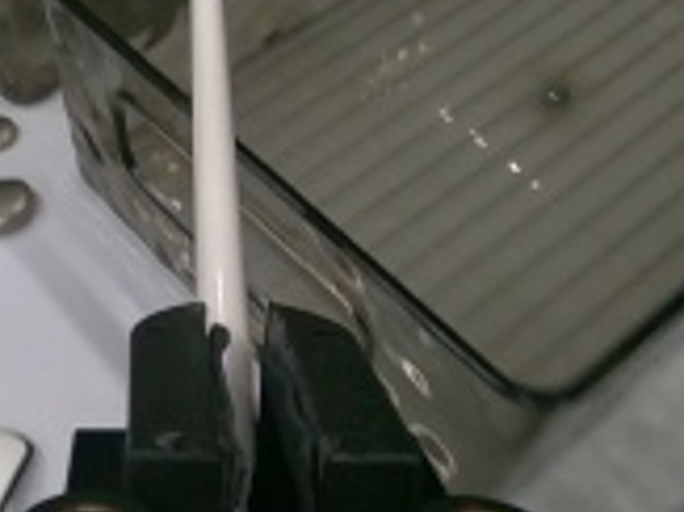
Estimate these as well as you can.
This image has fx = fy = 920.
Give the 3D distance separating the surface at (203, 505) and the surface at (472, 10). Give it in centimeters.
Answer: 27.2cm.
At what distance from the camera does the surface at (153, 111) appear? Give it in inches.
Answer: 7.7in.
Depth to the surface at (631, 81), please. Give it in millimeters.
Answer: 307mm.
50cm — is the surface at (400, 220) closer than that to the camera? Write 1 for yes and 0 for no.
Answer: 1
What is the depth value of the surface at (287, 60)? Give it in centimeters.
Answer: 30.0cm.
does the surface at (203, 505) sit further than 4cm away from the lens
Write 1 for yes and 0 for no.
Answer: 1
